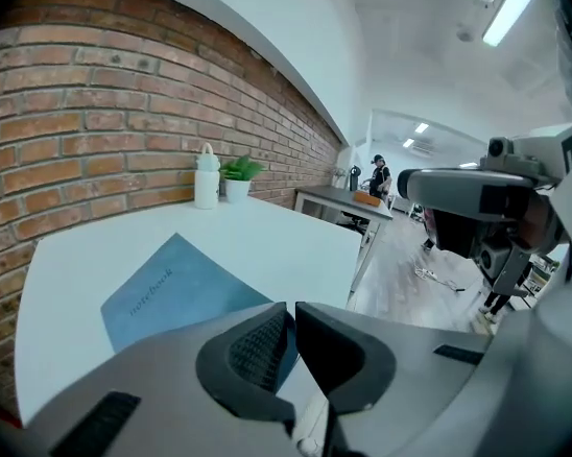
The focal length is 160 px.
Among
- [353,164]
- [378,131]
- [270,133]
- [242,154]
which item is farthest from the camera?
[378,131]

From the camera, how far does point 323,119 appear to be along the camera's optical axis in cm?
143.0

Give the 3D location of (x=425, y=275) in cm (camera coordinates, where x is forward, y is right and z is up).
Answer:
(157.6, 179.4, -62.1)

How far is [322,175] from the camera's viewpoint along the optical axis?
6.482 ft

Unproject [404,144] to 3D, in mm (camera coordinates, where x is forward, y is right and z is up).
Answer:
(4123, 3965, 2834)

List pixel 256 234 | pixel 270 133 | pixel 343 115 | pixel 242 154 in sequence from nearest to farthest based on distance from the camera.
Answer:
pixel 256 234 < pixel 242 154 < pixel 270 133 < pixel 343 115

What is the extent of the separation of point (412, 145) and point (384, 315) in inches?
226.02

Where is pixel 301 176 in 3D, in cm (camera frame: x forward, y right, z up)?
(142.1, 14.1, 48.5)

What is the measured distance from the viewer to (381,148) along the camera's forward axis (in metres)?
4.609

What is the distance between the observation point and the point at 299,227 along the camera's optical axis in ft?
1.749

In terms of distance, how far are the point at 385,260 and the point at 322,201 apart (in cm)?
127.1

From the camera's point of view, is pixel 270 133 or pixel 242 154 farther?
pixel 270 133

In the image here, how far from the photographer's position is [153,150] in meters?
0.388

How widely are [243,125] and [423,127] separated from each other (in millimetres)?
5097

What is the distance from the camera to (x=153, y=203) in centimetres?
44.9

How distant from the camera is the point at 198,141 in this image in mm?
515

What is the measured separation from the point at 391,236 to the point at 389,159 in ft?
11.682

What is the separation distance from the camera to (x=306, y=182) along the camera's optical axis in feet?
5.169

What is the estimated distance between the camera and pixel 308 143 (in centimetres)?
133.2

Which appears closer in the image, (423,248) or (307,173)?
(307,173)

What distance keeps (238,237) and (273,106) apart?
83.2 cm

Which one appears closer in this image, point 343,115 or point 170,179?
point 170,179

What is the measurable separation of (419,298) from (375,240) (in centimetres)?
87.3
